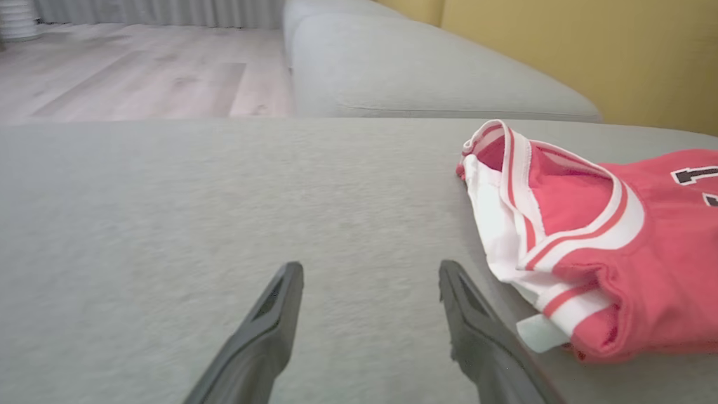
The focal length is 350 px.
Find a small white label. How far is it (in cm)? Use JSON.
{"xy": [541, 331], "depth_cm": 14.0}
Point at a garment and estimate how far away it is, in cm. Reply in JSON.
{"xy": [621, 243], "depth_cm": 14.7}
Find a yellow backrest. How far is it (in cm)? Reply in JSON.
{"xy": [621, 38], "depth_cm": 65.4}
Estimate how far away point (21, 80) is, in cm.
151.1
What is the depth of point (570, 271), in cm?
13.4
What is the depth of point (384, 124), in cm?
34.6
